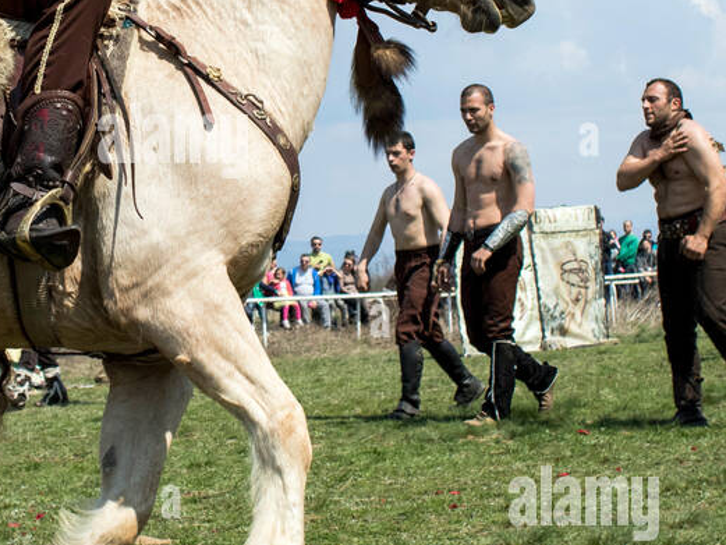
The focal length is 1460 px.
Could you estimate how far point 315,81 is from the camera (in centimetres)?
547

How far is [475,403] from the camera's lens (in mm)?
13371

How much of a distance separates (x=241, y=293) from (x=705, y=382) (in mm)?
9558

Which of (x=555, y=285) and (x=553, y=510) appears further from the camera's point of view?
(x=555, y=285)

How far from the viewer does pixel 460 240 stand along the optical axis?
12.4 m

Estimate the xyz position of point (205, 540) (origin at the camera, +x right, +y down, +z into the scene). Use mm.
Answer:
(-815, 1382, 7560)

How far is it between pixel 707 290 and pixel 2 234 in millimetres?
7137

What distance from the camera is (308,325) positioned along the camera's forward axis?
26101 millimetres

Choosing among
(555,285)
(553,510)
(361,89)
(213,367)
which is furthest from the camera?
(555,285)

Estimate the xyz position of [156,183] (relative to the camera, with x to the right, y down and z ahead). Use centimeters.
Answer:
(-69, -30, 485)

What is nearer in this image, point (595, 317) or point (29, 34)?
point (29, 34)

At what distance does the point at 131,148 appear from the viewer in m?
4.88

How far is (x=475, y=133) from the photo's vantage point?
12452 mm

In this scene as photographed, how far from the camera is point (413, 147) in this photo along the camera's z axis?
14.3m

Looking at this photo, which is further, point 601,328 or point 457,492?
point 601,328

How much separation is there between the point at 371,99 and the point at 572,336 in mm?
16177

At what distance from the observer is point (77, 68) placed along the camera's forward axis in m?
4.80

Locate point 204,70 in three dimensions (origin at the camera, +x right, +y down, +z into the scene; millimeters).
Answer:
(-558, -714, 5104)

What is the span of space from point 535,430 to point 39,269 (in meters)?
6.95

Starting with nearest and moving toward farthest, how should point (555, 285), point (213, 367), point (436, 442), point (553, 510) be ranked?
1. point (213, 367)
2. point (553, 510)
3. point (436, 442)
4. point (555, 285)

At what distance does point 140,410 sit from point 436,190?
8.80 metres

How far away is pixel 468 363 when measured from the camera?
18423 mm

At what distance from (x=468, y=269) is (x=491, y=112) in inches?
57.5
